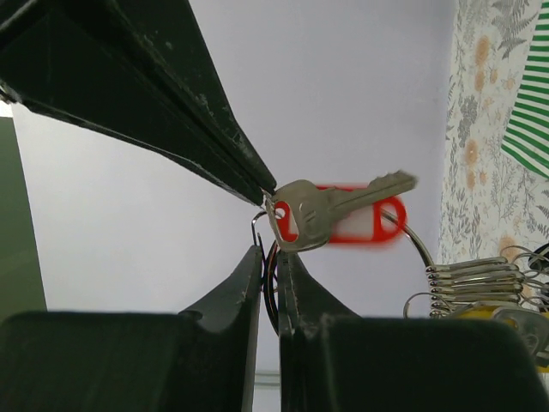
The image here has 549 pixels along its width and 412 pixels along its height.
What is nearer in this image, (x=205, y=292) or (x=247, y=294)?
(x=247, y=294)

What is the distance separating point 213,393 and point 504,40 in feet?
1.766

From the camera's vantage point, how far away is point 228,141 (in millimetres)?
103

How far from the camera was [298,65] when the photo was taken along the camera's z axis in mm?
645

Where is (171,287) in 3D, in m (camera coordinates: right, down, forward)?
(-0.249, 0.184, 0.793)

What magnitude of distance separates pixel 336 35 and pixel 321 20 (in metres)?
0.040

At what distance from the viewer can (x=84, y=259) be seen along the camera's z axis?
31.36 inches

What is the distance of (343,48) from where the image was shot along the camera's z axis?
2.068ft

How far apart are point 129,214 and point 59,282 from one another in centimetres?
27.4

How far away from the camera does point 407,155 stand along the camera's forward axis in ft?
2.190

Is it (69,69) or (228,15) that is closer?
(69,69)

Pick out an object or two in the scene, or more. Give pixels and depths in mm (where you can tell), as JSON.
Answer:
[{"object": "keyring", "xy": [420, 249]}, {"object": "red-tagged key", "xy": [309, 219], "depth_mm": 128}]

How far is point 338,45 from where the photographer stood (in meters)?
0.629

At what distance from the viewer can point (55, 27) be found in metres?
0.075

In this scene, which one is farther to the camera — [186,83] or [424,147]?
[424,147]

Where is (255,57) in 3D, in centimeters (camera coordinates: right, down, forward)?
(-4.2, -30.0, 64.9)

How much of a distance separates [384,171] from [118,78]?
2.135 ft

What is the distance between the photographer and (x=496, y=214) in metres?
0.449
